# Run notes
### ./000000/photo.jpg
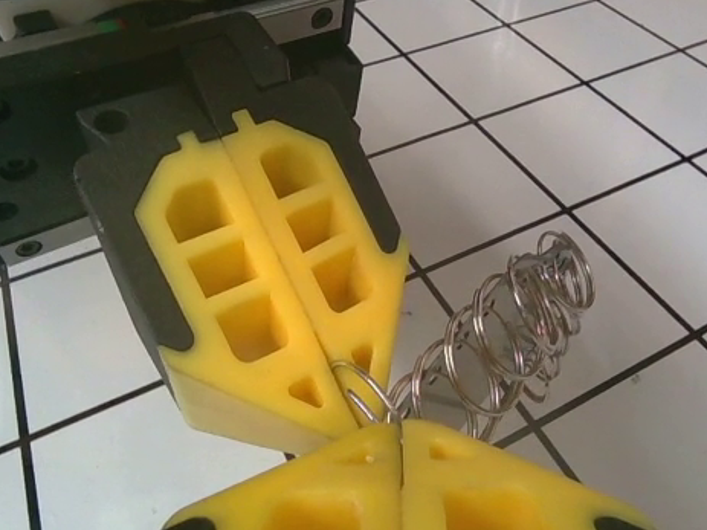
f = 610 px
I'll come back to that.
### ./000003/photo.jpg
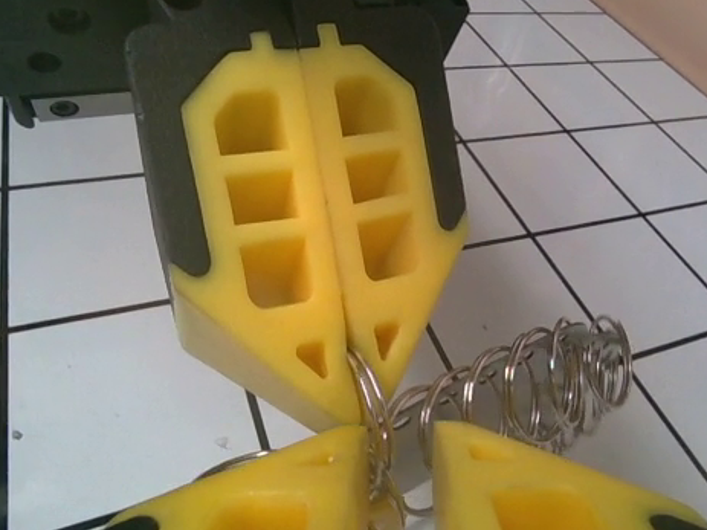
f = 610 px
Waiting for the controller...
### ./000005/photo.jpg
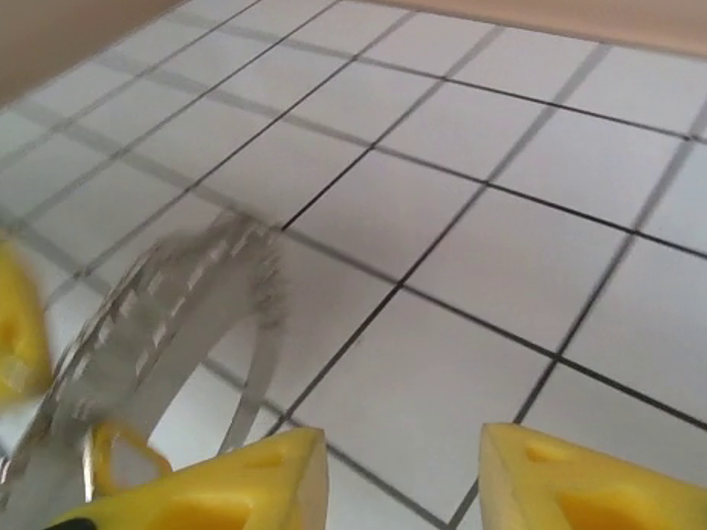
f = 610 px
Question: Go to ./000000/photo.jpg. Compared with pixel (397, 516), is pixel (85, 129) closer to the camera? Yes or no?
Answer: No

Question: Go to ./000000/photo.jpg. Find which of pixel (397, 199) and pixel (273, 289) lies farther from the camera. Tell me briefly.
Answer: Pixel (397, 199) is deeper.

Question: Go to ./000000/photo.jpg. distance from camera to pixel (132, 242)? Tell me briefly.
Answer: The depth is 0.11 m.

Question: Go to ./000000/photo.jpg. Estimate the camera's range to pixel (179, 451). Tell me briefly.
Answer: 0.27 m from the camera.

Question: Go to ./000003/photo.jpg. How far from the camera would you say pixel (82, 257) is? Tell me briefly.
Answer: Its depth is about 0.32 m.

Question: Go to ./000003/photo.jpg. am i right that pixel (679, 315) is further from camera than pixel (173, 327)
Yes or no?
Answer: Yes

